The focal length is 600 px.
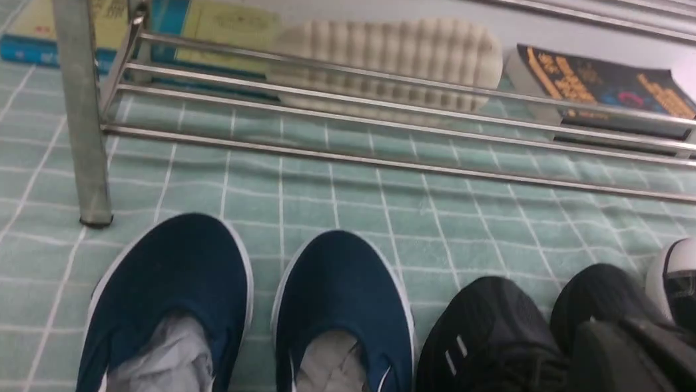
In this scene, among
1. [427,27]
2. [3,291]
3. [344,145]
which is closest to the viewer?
[3,291]

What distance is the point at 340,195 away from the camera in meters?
0.563

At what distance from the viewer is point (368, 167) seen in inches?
23.87

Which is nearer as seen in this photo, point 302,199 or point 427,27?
point 302,199

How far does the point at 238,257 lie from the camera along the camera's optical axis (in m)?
0.414

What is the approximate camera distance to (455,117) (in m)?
0.695

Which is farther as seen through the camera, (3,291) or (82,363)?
(3,291)

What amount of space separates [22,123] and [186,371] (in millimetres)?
347

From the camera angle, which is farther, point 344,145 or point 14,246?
point 344,145

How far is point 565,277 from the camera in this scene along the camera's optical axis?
52.8 cm

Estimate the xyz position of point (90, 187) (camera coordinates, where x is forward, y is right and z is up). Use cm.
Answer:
(44.4, -18.3, 0.6)

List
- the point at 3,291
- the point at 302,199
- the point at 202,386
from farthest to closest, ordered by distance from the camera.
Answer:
1. the point at 302,199
2. the point at 3,291
3. the point at 202,386

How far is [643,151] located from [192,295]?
2.115 ft

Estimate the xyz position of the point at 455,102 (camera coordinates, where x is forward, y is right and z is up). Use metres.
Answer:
(0.739, 0.132, 0.115)

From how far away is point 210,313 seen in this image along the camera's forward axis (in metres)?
0.320

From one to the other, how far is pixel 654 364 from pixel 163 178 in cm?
48.5

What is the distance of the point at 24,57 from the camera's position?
0.631m

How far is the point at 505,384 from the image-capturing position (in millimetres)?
319

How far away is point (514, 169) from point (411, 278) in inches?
9.71

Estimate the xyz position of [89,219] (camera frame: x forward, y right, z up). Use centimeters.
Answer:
(46.2, -19.2, -1.8)

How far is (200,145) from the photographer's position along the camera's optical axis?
0.550 metres

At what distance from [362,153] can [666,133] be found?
43.1cm

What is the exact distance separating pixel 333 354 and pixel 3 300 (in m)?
0.220
